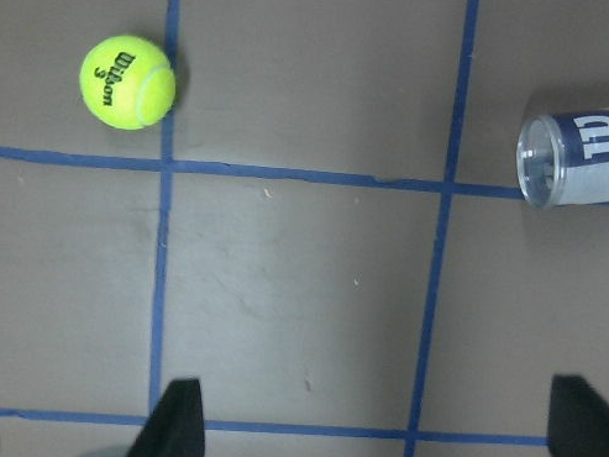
camera depth of the point at (358, 61) (cm) = 47.4
the point at (198, 135) distance from viewpoint (cm) = 48.3
Euclidean distance the point at (198, 431) to the point at (189, 47) (cm) = 38.9
the point at (311, 301) depth from viewpoint (cm) = 50.8
